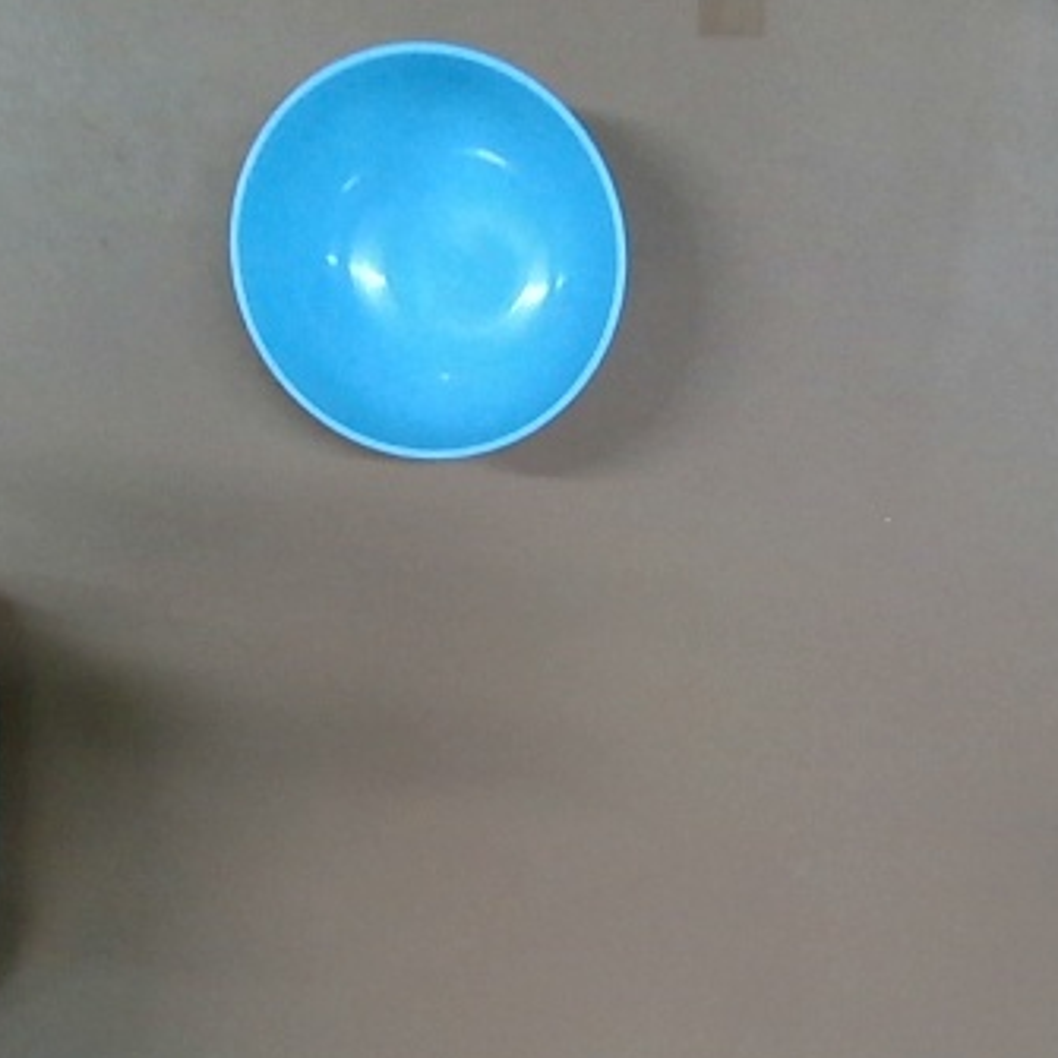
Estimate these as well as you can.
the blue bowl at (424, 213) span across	134 millimeters
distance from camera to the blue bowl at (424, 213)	452 millimeters
